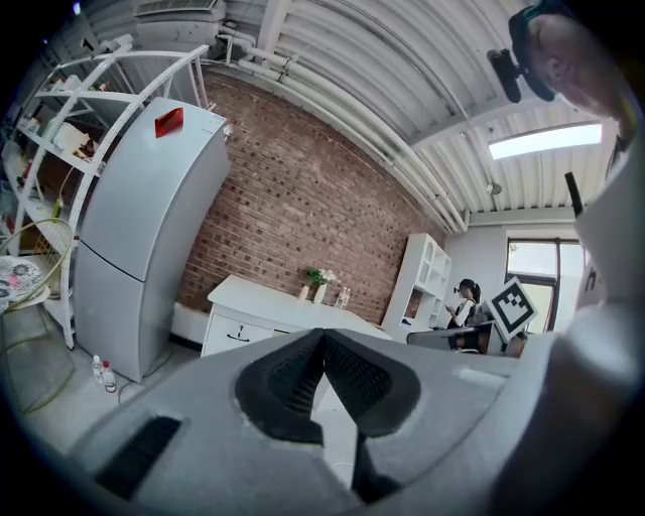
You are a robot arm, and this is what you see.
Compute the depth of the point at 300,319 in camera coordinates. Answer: about 2.6 ft
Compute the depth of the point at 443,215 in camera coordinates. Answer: about 6.7 ft
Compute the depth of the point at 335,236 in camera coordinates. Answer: about 4.9 ft
